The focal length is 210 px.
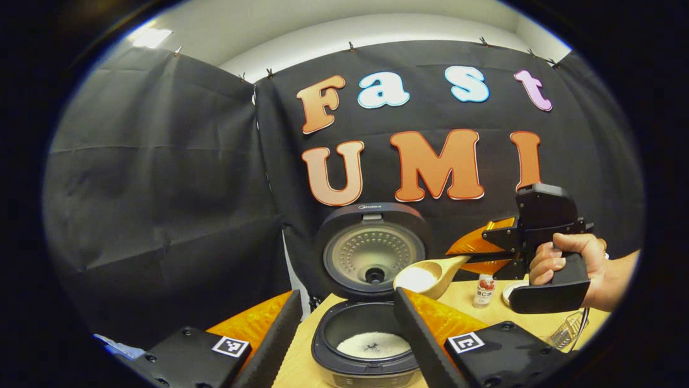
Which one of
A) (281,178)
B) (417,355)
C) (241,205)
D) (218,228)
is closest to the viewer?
(417,355)

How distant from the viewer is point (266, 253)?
0.905 m

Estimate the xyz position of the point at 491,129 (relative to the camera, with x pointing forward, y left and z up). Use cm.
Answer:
(59.8, -57.5, 30.1)

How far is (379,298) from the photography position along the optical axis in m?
0.381

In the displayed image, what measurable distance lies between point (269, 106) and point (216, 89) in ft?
1.181

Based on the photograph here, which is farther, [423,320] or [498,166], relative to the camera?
[498,166]

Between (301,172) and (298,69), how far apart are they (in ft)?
2.383

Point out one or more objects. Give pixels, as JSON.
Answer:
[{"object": "light wooden table", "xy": [309, 387]}]

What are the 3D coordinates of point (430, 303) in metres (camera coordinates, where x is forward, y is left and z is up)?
(0.106, -0.058, -0.081)

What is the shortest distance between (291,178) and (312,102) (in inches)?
18.78

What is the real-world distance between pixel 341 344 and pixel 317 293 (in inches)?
32.19

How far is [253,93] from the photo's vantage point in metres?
1.047

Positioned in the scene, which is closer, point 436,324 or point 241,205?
point 436,324

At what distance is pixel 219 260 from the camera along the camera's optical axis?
2.073 ft

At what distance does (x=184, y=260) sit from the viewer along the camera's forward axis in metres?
0.487

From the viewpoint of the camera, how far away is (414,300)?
0.114m

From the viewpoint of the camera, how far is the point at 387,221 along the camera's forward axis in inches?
12.83

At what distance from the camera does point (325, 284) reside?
39.8cm
